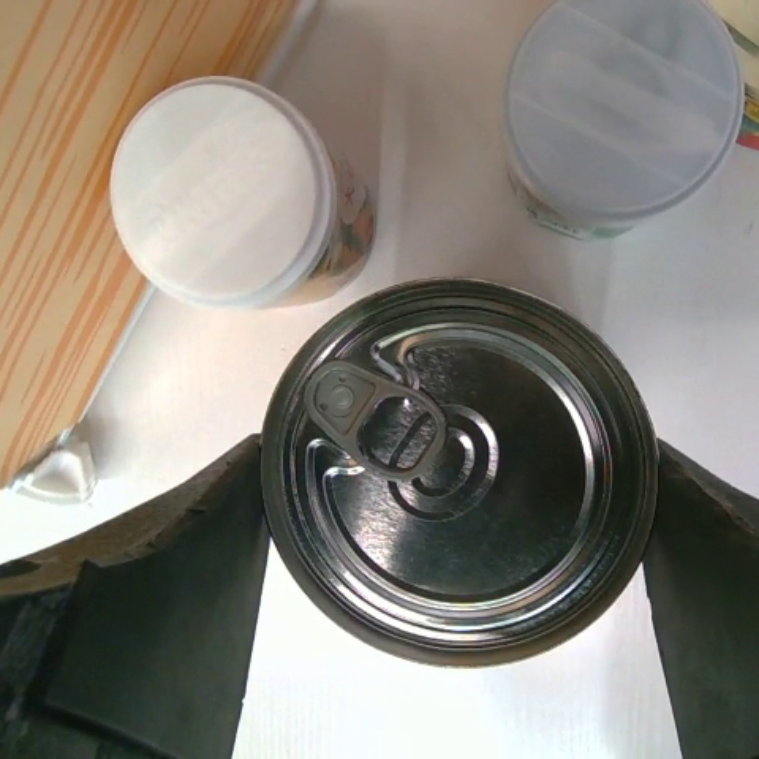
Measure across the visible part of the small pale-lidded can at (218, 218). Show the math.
Real span: about 6.6 cm
Endpoints: (152, 283), (313, 129)
Span in the image = sqrt((313 - 152)^2 + (283 - 129)^2) = 223 px
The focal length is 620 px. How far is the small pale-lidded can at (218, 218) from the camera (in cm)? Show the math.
Depth = focal length * real span / span in the image = 620 * 6.6 / 223 = 18.3 cm
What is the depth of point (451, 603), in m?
0.13
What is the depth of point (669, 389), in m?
0.25
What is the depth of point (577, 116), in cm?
17.2
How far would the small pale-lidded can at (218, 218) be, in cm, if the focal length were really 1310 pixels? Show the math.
Depth = focal length * real span / span in the image = 1310 * 6.6 / 223 = 38.8 cm
